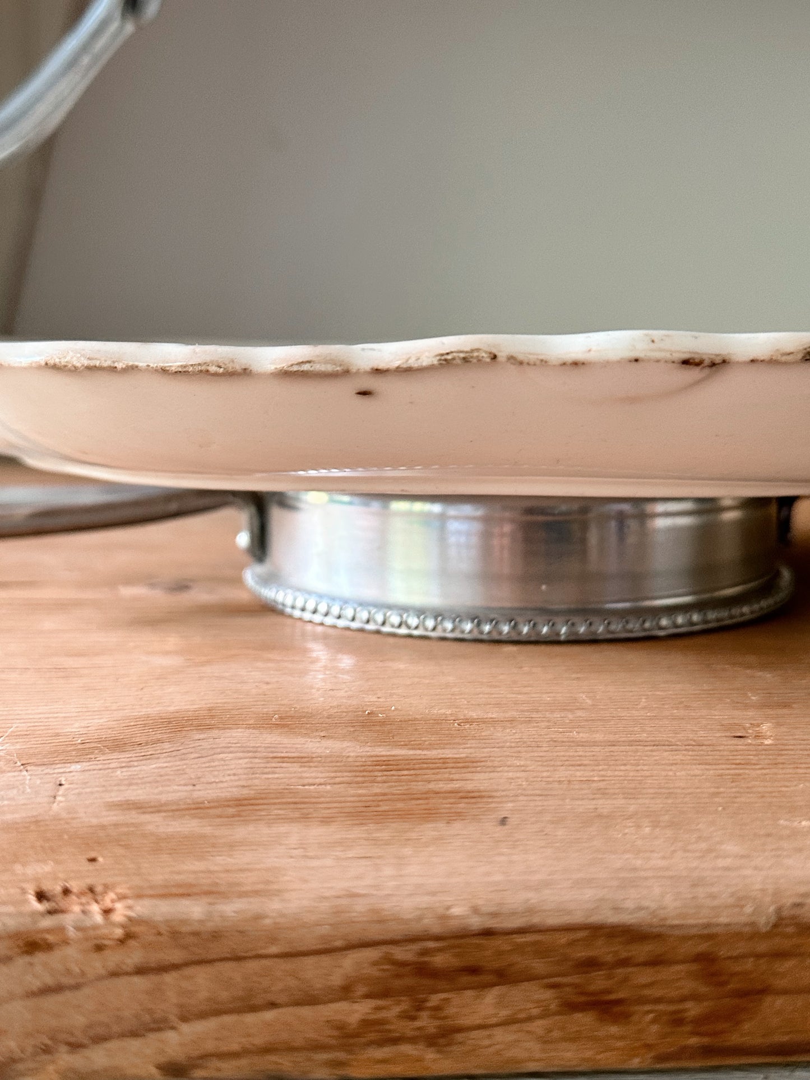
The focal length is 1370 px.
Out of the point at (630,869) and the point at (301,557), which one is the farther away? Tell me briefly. That's the point at (301,557).
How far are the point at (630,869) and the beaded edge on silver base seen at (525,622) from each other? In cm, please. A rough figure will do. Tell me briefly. ~8 centimeters
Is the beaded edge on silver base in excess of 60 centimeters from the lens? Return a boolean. False
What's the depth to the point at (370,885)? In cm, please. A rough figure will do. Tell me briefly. Close to 18 centimeters.
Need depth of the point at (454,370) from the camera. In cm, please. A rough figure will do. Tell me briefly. Close to 20 centimeters.
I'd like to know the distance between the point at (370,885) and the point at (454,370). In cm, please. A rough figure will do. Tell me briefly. 7 centimeters
